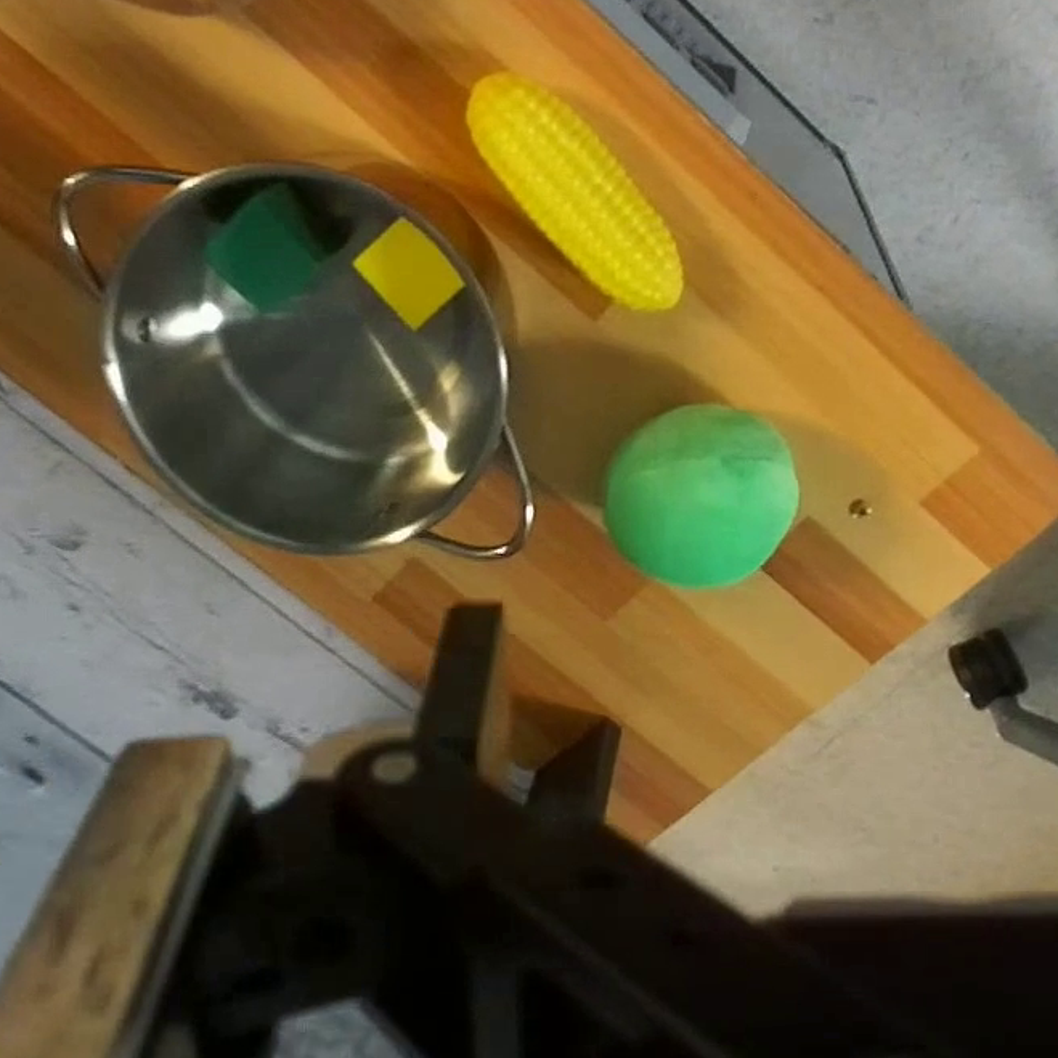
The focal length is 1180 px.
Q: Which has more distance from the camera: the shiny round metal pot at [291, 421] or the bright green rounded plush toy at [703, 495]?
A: the shiny round metal pot
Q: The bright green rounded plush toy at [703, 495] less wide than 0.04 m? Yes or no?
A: no
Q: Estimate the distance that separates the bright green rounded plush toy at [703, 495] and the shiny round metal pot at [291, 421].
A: 0.164 m
